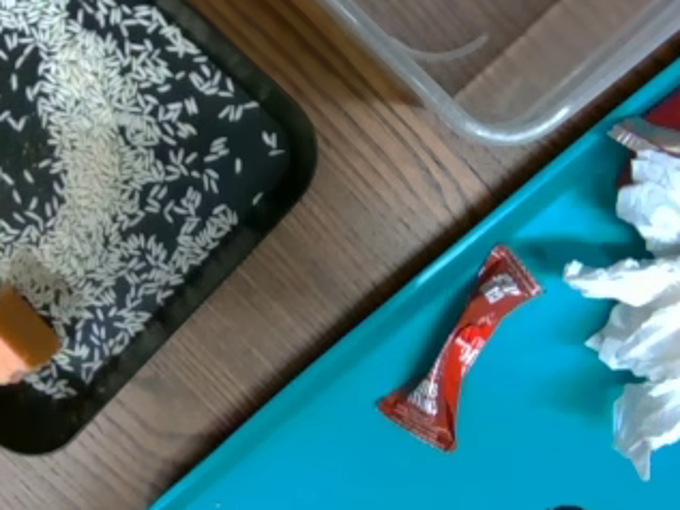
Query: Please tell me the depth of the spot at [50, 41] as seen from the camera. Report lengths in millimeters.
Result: 280 millimetres
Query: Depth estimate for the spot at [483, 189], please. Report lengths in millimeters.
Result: 308 millimetres
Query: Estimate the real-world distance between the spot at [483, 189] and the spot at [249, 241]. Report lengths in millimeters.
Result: 99 millimetres
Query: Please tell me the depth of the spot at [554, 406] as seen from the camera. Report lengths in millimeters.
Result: 323 millimetres
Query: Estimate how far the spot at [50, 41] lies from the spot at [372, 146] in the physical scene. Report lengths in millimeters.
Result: 142 millimetres
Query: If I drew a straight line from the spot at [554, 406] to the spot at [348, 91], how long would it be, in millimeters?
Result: 163 millimetres
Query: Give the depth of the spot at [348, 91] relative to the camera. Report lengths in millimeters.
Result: 296 millimetres
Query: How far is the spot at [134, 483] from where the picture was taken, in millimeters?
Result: 322 millimetres
